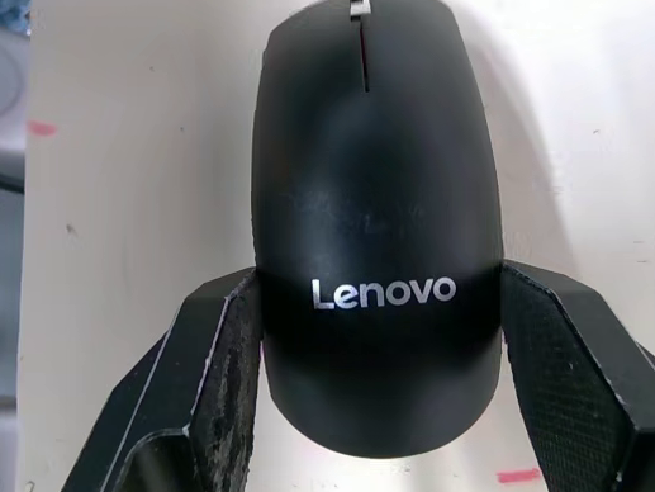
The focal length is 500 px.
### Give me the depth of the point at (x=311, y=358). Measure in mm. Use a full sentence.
The distance from the camera to the point at (x=311, y=358) is 91 mm.

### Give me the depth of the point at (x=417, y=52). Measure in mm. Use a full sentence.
The distance from the camera to the point at (x=417, y=52) is 101 mm.

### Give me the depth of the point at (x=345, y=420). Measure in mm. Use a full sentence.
The distance from the camera to the point at (x=345, y=420) is 90 mm.

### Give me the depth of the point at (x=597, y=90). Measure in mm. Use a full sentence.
The distance from the camera to the point at (x=597, y=90) is 136 mm.

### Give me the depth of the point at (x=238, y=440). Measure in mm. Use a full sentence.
The distance from the camera to the point at (x=238, y=440) is 72 mm.

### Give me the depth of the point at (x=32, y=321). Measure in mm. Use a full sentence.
The distance from the camera to the point at (x=32, y=321) is 135 mm.

